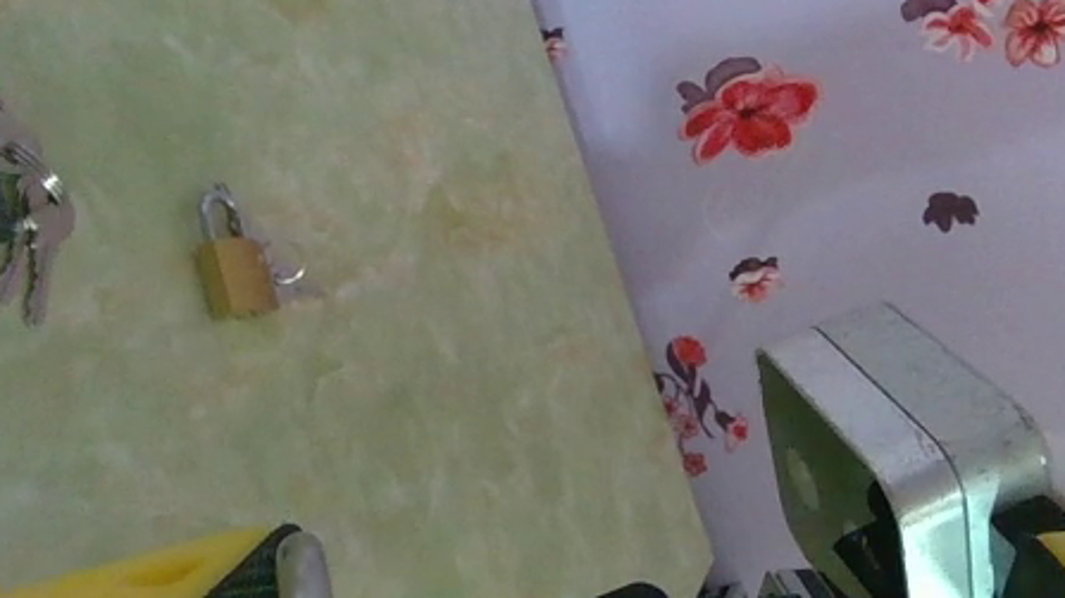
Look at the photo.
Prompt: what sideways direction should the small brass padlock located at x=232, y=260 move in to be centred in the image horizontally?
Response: Right.

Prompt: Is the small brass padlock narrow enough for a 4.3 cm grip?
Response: Yes.

